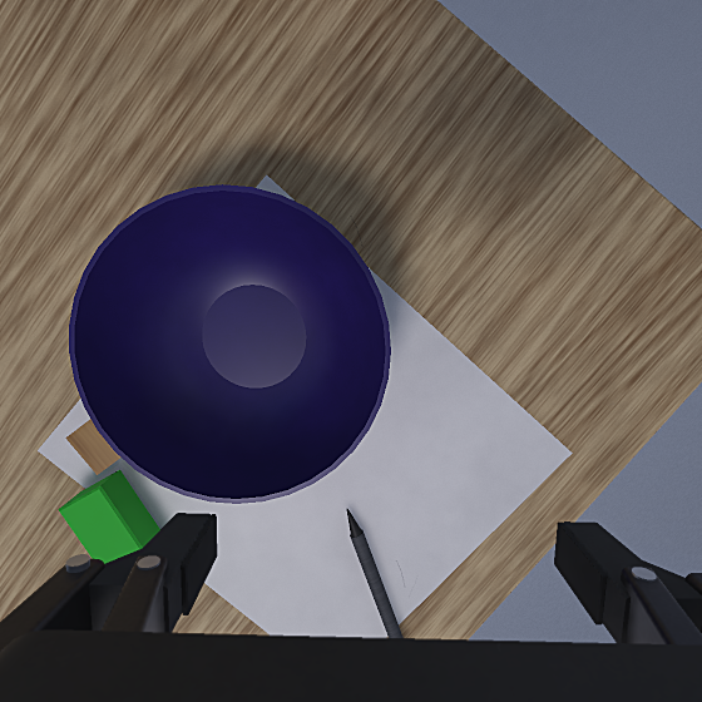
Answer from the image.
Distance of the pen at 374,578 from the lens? 35.2 centimetres
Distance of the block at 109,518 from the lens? 32.4 centimetres
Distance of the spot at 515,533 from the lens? 35.7 centimetres
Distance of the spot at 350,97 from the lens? 31.3 centimetres
